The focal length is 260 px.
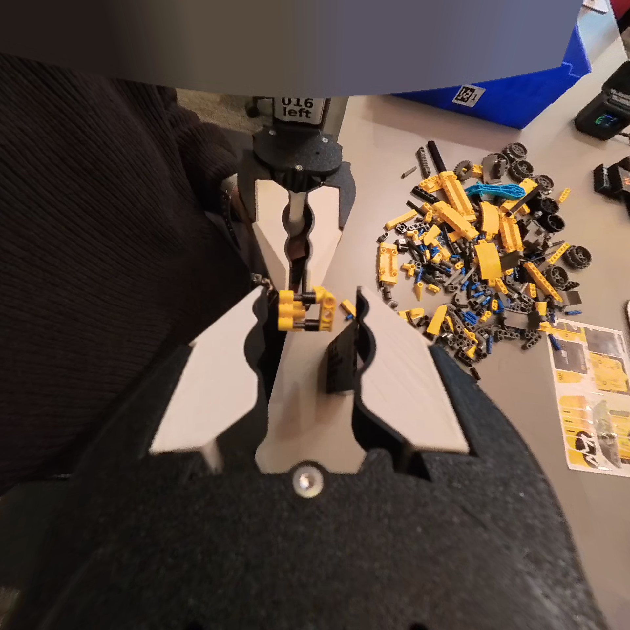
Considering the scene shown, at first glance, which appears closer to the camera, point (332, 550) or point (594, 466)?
point (332, 550)

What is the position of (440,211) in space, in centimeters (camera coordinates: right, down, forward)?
(17.9, -14.8, 37.8)

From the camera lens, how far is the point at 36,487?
29.3 centimetres

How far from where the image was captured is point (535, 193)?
41.0cm

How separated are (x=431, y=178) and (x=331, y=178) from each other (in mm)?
271

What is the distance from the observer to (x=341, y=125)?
1.418 ft

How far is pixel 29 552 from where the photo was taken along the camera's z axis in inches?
10.67

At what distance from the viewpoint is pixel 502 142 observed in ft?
1.549

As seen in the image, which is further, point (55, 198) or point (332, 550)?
point (55, 198)

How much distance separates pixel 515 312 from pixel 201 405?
16.08 inches

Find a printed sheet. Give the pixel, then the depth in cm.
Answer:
(596,385), 34.9 cm

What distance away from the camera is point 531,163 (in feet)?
1.540

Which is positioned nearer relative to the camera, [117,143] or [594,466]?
[117,143]

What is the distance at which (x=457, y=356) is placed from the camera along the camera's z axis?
324 mm

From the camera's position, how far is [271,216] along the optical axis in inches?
7.44

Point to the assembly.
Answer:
[305,308]

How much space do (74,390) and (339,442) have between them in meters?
0.230

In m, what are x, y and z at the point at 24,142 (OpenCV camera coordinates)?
(-0.166, -0.098, 0.151)

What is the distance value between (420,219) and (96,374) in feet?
1.342
